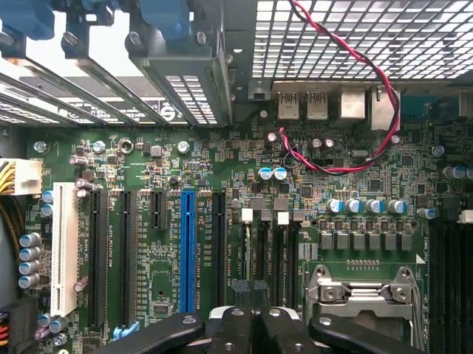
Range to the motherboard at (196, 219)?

0.196 m from the camera.

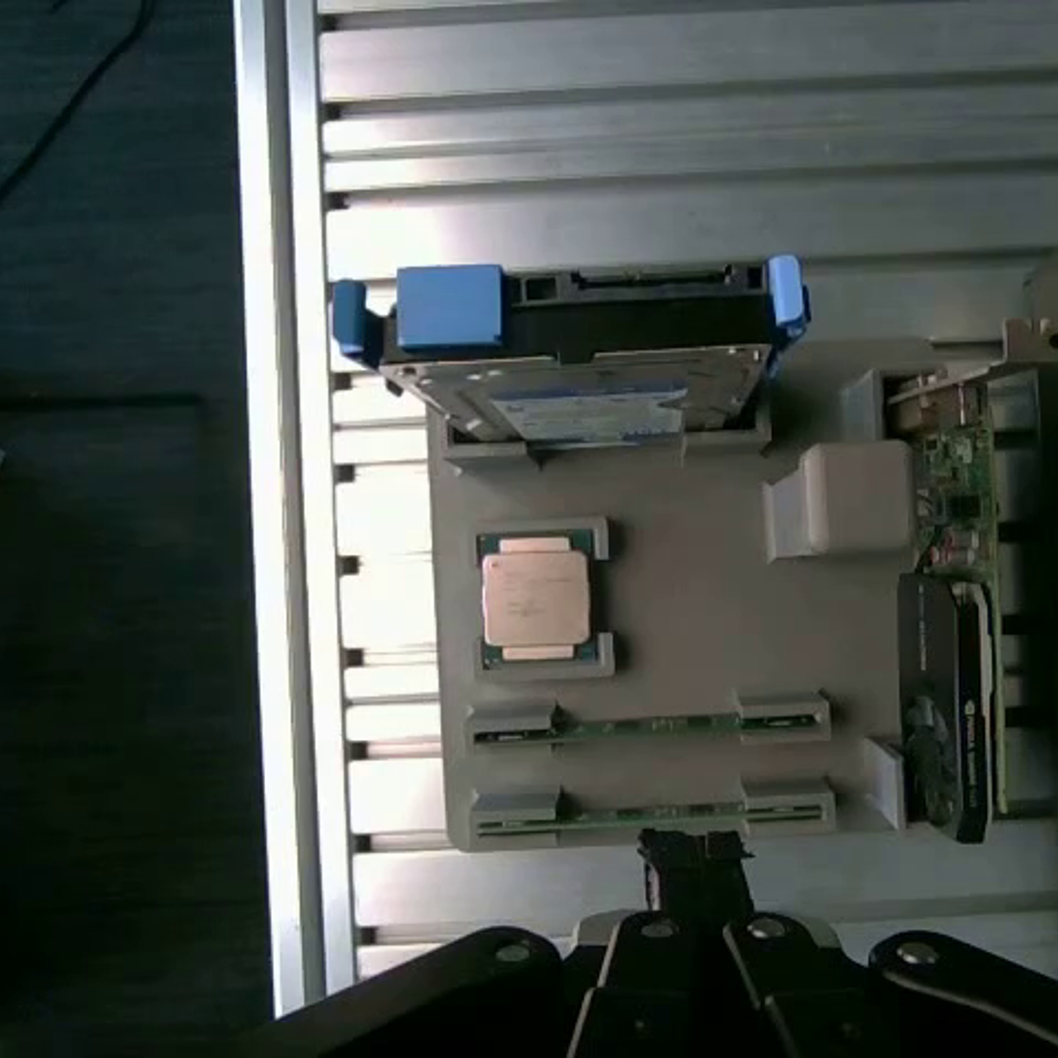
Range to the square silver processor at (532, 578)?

0.350 m from the camera.

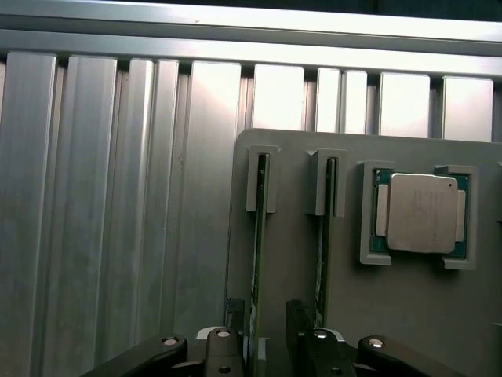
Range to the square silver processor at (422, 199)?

0.169 m from the camera.

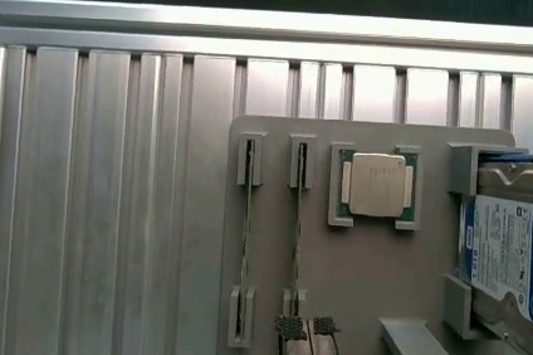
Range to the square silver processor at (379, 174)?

0.345 m from the camera.

